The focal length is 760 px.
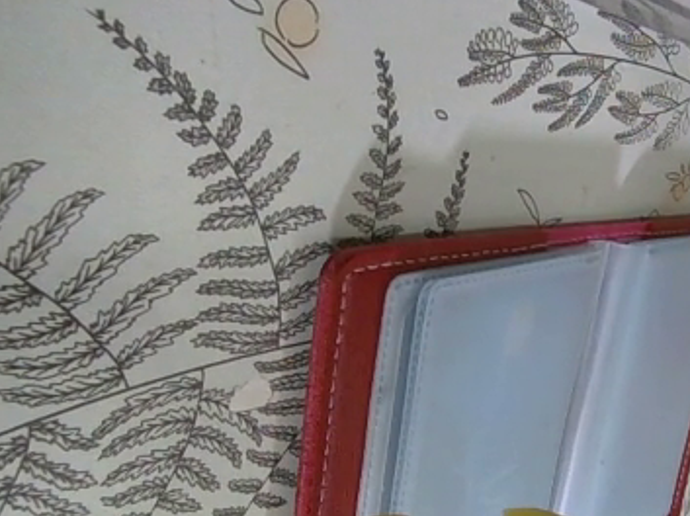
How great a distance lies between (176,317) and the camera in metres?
0.113

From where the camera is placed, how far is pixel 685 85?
7.14 inches

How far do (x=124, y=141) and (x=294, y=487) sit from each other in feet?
0.227

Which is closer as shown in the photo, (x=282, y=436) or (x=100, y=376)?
(x=100, y=376)

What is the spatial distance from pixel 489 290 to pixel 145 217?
6.5 cm

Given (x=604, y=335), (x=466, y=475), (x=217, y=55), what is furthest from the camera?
(x=604, y=335)

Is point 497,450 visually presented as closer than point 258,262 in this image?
No

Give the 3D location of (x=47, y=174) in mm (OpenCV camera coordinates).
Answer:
(-35, -10, 96)

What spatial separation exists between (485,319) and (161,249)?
6.3 centimetres

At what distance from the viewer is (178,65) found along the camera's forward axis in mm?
102

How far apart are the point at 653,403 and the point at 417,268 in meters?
0.107

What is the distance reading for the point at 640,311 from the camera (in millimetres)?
179

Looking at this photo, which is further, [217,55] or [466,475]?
[466,475]

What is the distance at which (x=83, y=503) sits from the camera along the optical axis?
0.112 m

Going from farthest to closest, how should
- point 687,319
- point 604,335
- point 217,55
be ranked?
point 687,319 > point 604,335 > point 217,55

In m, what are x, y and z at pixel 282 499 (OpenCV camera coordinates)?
(-0.011, 0.043, 0.136)

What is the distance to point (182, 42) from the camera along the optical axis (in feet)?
0.332

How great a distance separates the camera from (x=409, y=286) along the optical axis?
12.9cm

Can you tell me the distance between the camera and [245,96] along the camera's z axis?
109mm

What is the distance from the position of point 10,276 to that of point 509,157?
0.091 metres

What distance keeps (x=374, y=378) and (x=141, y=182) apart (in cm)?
5.1

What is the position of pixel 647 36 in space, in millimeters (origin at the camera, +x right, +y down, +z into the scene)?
(68, -50, 166)

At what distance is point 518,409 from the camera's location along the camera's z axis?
0.159 meters
